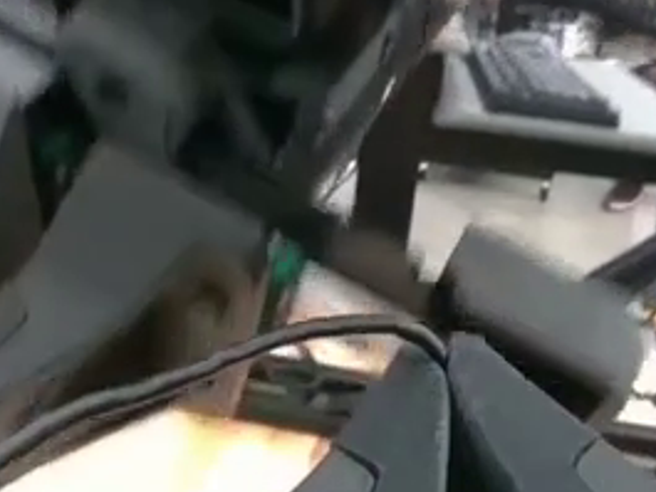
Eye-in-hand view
(1) What's the camera depth reading for the surface at 28,290? Measure in centimetres.
Solution: 11.6 cm
(2) Say how far the surface at 501,260 is from the surface at 137,114. Measure in centimetres.
Solution: 6.1 cm
(3) What distance is the surface at 501,260 from the camera at? Measure in centimetres.
Solution: 12.0 cm
(4) which of the surface at 526,221 and the surface at 1,428 does the camera see from farther away
Solution: the surface at 526,221
(5) What distance separates the surface at 1,428 from the surface at 246,228? Measure in centimetres.
Solution: 4.3 cm
(6) please estimate depth for the surface at 137,114
Measure in centimetres.
Solution: 12.8 cm
